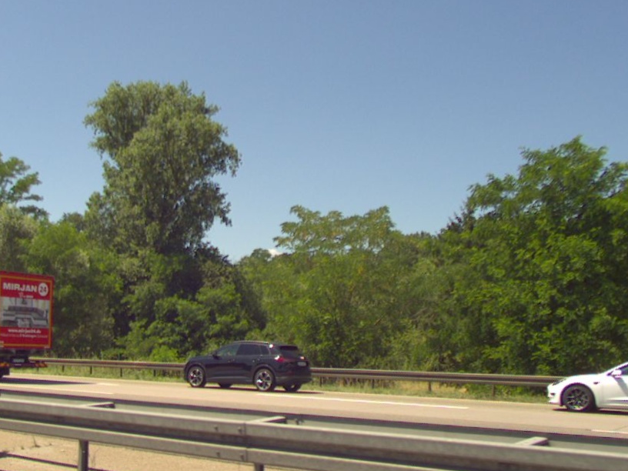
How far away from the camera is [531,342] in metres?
27.5

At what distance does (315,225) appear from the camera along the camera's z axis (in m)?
36.1

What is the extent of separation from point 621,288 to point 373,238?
8761 millimetres

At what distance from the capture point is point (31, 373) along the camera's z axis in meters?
24.7

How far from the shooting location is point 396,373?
32.0 metres

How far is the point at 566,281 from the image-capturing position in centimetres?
2739

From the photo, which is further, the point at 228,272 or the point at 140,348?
the point at 228,272

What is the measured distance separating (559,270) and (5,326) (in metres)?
18.3

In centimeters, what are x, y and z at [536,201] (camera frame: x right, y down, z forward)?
(755, -108, 2935)

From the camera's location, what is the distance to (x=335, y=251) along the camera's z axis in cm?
3401

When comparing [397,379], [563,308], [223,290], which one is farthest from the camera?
[223,290]

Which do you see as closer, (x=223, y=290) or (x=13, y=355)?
(x=13, y=355)

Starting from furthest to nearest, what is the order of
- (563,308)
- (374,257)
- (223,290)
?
(223,290)
(374,257)
(563,308)

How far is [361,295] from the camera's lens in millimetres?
32514

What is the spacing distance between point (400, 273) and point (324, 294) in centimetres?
342

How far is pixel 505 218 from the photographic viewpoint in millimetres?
28851

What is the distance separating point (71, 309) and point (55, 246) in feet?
66.0

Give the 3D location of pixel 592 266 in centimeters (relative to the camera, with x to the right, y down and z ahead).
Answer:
(886, 110, 2744)

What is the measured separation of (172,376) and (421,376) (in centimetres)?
1346

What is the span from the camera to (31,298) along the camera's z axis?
23.1 m

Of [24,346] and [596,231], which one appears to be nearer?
[24,346]

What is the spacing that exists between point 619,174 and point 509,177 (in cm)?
375

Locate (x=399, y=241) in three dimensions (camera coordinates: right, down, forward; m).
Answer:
(3.18, 0.29, 31.54)
